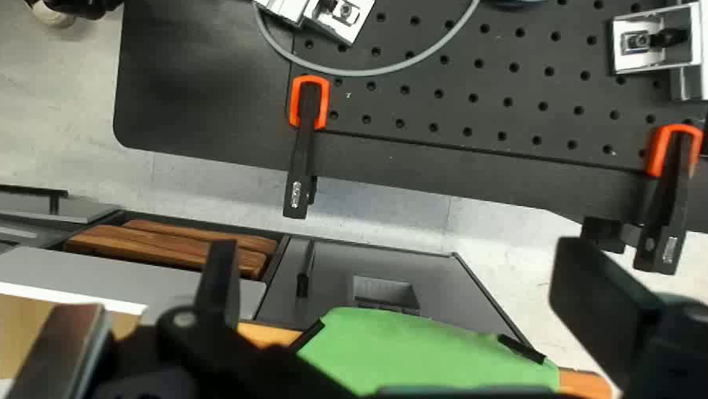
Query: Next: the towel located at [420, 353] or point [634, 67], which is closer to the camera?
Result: Checking the towel located at [420, 353] against point [634, 67], the one with less depth is point [634, 67].
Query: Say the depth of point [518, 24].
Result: Measured from the camera, point [518, 24] is 44 cm away.
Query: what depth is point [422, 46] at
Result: From the lens, point [422, 46] is about 44 cm away.
